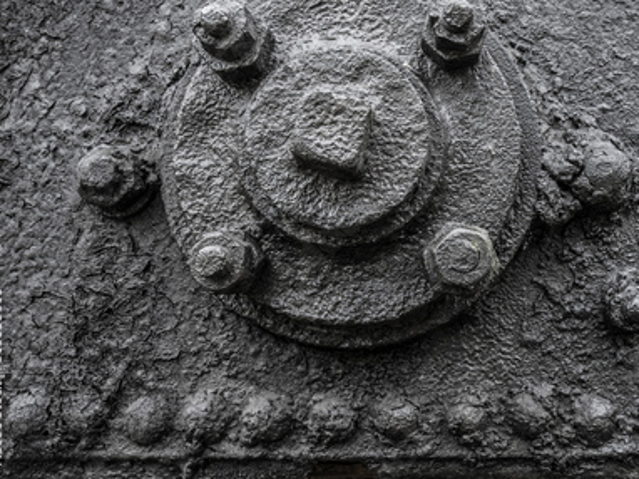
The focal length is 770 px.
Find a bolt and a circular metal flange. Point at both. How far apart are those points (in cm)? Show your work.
Bolt: at (231, 39), depth ≈ 36.1 cm
Circular metal flange: at (357, 169), depth ≈ 35.1 cm
Difference in the image plane ≈ 8.6 cm
Depth difference = 36.1 − 35.1 = 1.0 cm
Straight-line distance = √(difference in the image plane² + depth difference²) = √(8.6² + 1.0²) = 8.7 cm
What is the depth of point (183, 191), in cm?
38.7
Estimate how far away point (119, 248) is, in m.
0.415
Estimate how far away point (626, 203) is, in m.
0.405
